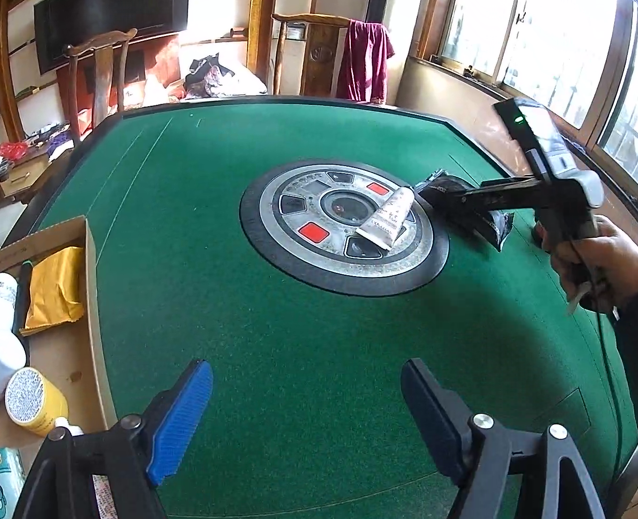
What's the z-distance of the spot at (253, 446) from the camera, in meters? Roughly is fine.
~0.14 m

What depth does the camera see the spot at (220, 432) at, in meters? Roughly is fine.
~0.14 m

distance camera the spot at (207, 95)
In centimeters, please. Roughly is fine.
~149 cm

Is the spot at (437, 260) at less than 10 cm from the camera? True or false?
false

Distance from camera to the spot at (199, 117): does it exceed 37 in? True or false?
false

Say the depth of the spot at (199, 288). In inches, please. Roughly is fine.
~8 in

